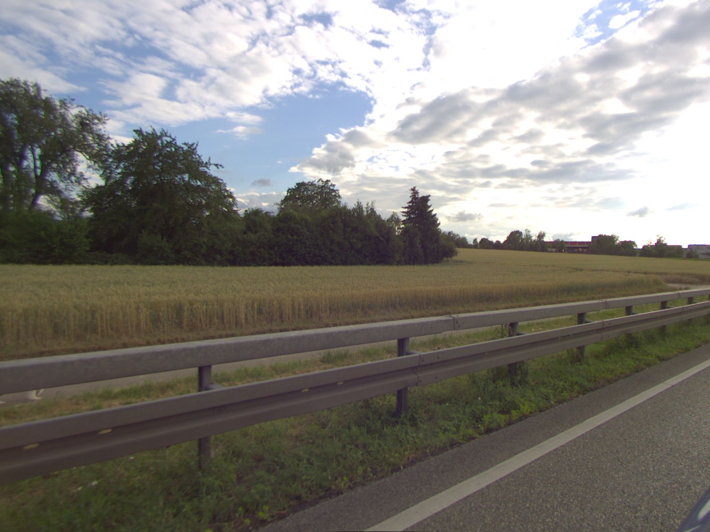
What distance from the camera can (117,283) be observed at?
1678 centimetres

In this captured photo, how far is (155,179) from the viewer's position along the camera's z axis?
33616 mm

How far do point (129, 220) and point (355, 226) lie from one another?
20.2 m

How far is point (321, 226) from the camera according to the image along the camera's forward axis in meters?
42.6

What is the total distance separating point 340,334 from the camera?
13.7 meters

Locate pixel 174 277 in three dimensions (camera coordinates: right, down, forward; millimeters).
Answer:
(-7849, 489, 19651)

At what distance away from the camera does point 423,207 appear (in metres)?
53.9

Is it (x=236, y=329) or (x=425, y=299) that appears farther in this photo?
(x=425, y=299)

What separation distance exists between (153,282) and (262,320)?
684 centimetres

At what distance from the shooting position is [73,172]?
139ft

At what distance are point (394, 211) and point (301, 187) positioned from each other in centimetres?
1863

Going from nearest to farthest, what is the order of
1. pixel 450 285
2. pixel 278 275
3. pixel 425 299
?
pixel 425 299 < pixel 450 285 < pixel 278 275

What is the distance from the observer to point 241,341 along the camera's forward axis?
12.4 metres

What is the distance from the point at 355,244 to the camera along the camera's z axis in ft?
144

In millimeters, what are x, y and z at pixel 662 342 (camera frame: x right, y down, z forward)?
(6042, 1443, 8372)

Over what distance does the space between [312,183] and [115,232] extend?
107 feet

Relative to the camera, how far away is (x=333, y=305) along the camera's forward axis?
51.9 ft

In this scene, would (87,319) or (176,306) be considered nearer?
(87,319)

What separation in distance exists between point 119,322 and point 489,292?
15924 mm

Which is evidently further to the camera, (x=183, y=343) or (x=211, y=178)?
(x=211, y=178)

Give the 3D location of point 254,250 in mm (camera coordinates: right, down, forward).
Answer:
(-8690, -1329, 39036)

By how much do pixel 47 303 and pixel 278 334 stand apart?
19.0 feet

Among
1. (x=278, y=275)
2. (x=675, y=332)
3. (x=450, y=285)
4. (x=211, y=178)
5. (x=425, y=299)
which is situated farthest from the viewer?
(x=211, y=178)
